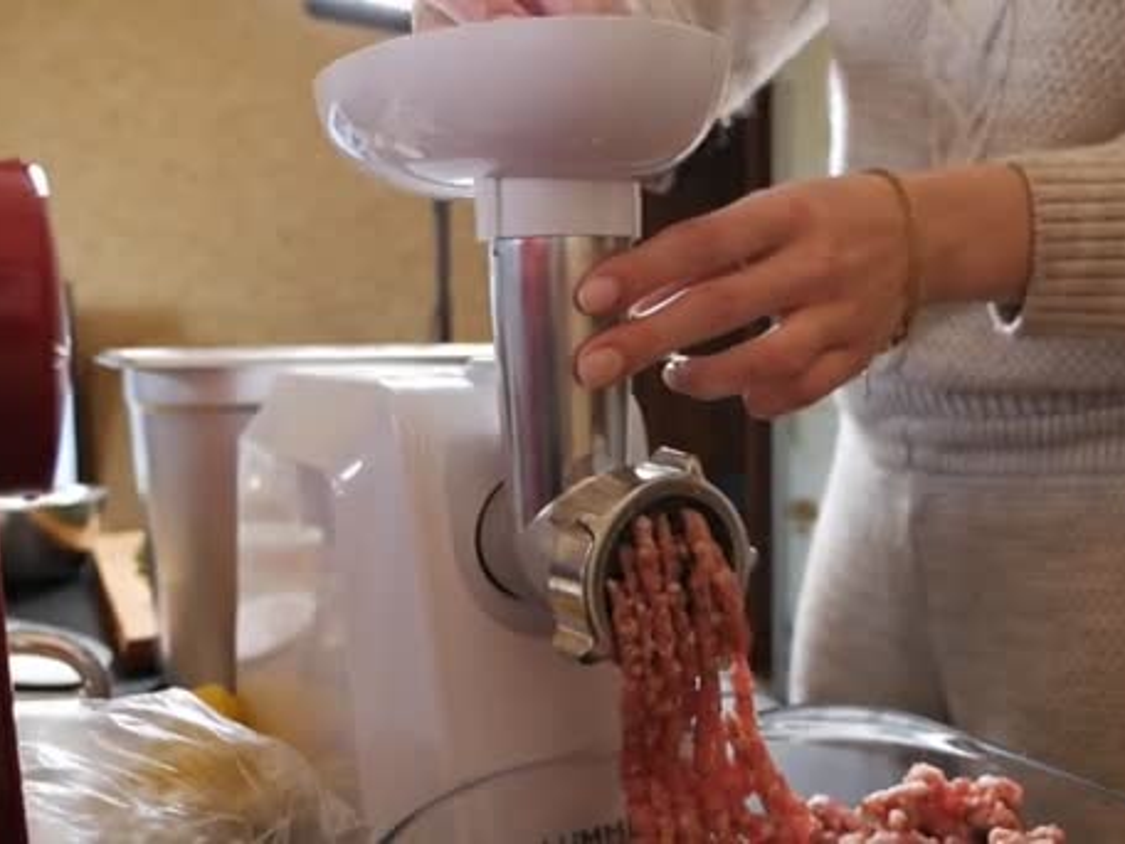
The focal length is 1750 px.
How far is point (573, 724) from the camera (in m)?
0.783
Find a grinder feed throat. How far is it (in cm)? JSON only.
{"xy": [539, 252], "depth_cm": 71.1}
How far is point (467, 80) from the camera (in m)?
0.662
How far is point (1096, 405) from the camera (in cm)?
99.9
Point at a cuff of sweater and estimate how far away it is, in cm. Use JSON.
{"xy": [1091, 248], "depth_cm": 85.6}
